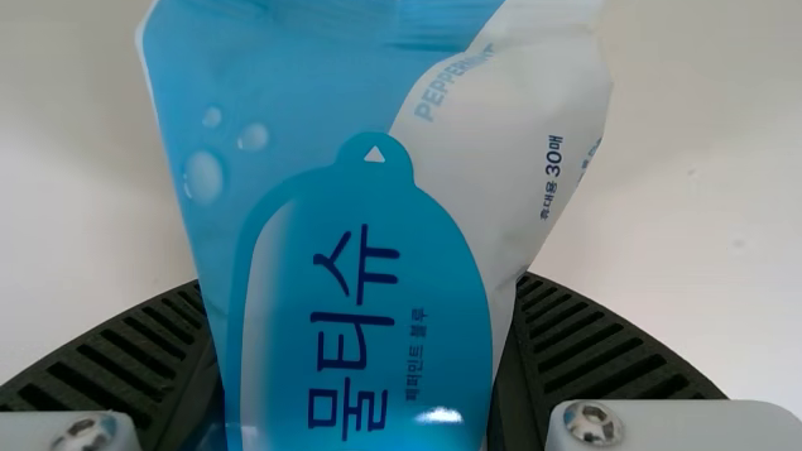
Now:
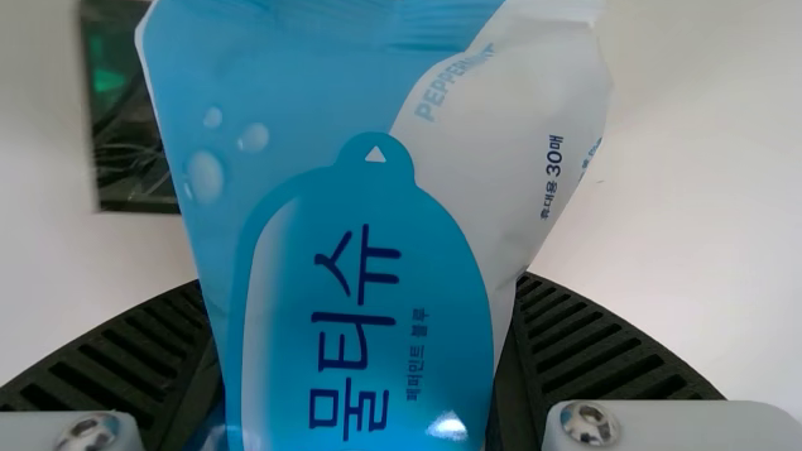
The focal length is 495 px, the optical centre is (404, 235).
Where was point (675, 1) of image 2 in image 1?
out of view
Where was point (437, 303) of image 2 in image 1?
moved
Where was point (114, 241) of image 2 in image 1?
hidden
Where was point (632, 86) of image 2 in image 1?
[778, 147]
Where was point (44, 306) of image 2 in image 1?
hidden
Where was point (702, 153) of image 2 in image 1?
out of view
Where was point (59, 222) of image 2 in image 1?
hidden
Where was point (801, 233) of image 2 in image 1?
out of view
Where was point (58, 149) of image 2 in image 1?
hidden
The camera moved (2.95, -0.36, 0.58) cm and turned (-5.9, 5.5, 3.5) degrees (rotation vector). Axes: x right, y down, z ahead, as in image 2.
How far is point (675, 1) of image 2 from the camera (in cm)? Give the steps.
In image 1: out of view, so can't triangulate
Depth ≈ 14.8 cm
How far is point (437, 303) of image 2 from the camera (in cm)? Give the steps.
In image 1: it moved, so can't triangulate
Depth ≈ 8.4 cm
